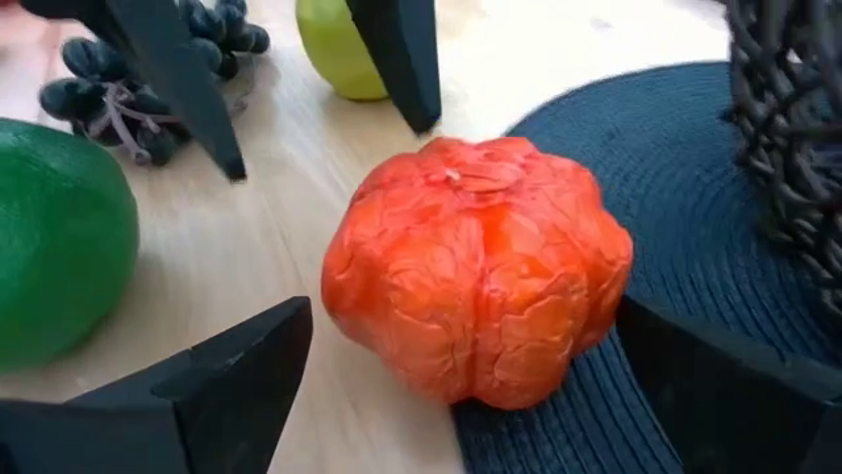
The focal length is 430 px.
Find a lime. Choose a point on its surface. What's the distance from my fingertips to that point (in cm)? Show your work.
Where the fingertips would meet: pixel (464, 311), depth ≈ 10.9 cm
Lime: pixel (69, 208), depth ≈ 11.9 cm
Forward = object depth - fingertip depth = 11.9 - 10.9 = 1.0 cm
Right of the fingertips ≈ -11.1 cm
Down from the fingertips ≈ -2.7 cm
Total distance = √(forward² + right² + down²) = √(1.0² + (-11.1)² + (-2.7)²) = 11.5 cm
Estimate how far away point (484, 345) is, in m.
0.095
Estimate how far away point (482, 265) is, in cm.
9.4
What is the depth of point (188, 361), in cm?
6.9
